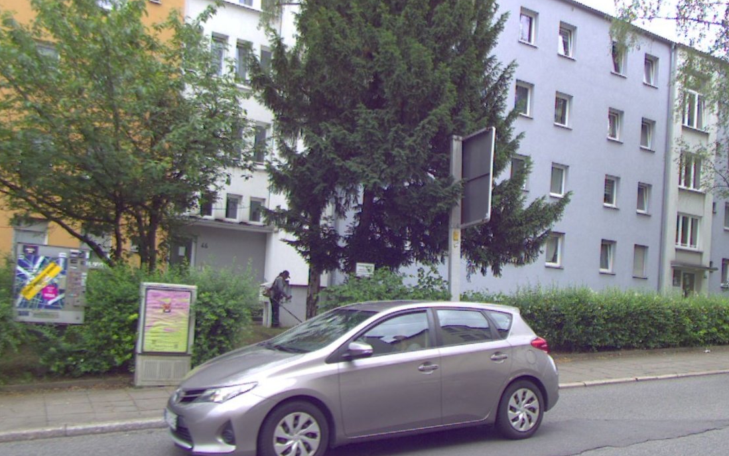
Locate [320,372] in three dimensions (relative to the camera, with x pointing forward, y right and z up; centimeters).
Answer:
(582, -39, -124)

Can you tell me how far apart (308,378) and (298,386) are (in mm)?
109

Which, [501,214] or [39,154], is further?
[501,214]

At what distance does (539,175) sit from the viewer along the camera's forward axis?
26.0 m

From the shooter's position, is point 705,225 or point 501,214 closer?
point 501,214

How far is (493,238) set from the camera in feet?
50.2

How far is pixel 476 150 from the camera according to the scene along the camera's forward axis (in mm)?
11756

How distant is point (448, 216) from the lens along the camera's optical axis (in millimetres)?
11971

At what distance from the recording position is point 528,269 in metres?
25.6

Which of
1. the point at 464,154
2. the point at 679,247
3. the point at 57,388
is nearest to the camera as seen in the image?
the point at 57,388

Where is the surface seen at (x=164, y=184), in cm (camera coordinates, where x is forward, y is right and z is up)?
(1085, -324, 66)

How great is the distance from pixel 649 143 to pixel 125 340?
26.4m

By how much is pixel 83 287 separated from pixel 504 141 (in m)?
8.99

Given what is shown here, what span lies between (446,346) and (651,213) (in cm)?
2584

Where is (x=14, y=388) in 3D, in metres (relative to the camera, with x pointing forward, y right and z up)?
(8.58, -4.57, -2.02)

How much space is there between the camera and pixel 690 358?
13232mm

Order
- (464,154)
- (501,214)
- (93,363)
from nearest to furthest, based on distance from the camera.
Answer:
(93,363), (464,154), (501,214)

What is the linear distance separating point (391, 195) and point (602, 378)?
4812 mm

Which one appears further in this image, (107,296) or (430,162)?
(430,162)

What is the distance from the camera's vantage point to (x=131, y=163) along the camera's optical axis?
10.3 meters

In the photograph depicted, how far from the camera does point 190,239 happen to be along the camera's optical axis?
2377 cm

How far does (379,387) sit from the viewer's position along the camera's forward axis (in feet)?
20.0

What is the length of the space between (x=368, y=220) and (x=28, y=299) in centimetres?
829
